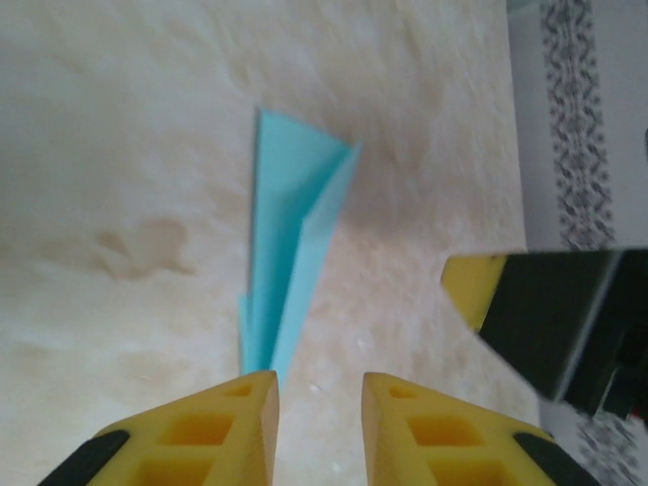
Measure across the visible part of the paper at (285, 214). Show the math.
Real size ≈ 15.3 cm
Edge pixels: (241, 370), (311, 127)
Size in pixels = sqrt((311 - 241)^2 + (370 - 127)^2) = 253 px
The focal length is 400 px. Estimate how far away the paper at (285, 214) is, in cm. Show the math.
Depth = focal length * real size / size in pixels = 400 * 15.3 / 253 = 24.2 cm
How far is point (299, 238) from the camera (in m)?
0.237
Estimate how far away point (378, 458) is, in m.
0.075
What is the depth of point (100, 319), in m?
0.154
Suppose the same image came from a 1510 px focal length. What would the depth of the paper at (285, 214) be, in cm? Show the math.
Depth = focal length * real size / size in pixels = 1510 * 15.3 / 253 = 91.3 cm
